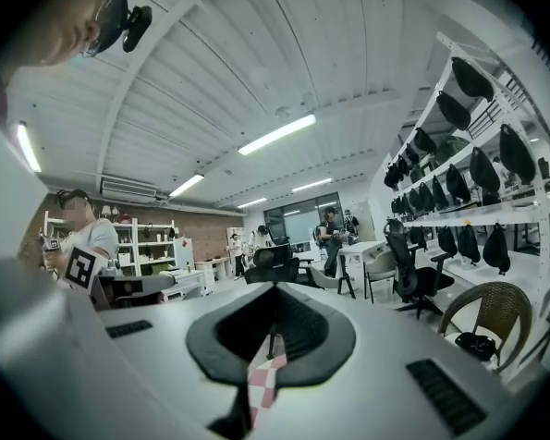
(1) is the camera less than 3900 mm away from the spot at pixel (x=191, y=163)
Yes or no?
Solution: yes
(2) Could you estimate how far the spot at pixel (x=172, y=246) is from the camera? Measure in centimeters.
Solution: 317.7
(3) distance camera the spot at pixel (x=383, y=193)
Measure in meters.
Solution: 3.646
